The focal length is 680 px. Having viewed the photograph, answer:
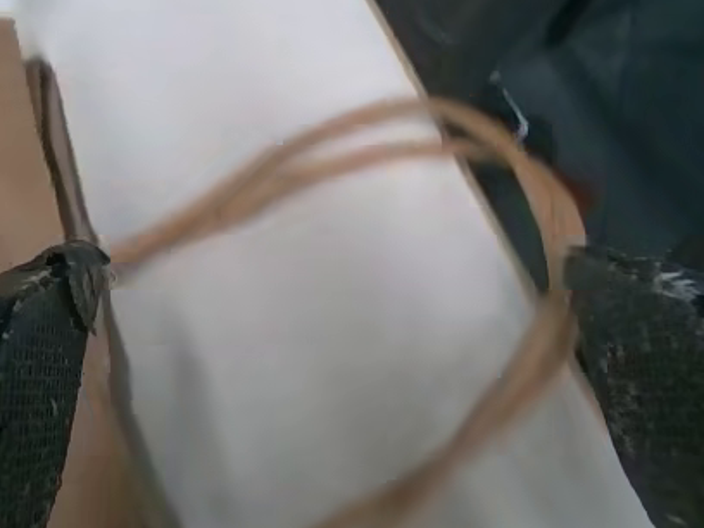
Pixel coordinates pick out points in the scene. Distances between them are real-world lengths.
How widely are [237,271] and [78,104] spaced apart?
0.201 ft

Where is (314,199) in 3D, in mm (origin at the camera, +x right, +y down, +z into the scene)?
(-8, -14, 149)

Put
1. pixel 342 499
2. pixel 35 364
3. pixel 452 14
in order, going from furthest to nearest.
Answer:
pixel 452 14 → pixel 342 499 → pixel 35 364

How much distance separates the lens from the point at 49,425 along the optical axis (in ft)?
0.263

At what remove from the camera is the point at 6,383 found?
67mm

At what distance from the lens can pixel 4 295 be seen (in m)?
0.074

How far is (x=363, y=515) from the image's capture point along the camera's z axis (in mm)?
132

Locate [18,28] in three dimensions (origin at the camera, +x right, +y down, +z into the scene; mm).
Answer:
(-89, -63, 167)

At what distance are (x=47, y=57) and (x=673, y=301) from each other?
153mm

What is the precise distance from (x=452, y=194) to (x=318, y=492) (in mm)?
66

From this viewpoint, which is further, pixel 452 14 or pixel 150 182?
pixel 452 14

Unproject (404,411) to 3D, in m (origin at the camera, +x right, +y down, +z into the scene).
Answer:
(0.010, 0.028, 0.136)

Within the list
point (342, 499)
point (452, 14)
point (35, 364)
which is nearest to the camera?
point (35, 364)

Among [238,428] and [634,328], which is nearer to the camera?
[634,328]

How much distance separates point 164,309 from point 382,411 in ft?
0.169

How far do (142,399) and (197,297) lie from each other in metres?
0.025

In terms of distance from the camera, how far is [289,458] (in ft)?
0.450

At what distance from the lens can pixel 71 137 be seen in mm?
159

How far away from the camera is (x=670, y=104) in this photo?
85.5 centimetres

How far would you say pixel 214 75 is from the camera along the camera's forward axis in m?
0.159

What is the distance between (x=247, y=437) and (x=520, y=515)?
5.3 centimetres

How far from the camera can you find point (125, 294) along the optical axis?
0.490 feet

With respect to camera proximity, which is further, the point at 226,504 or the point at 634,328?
the point at 226,504
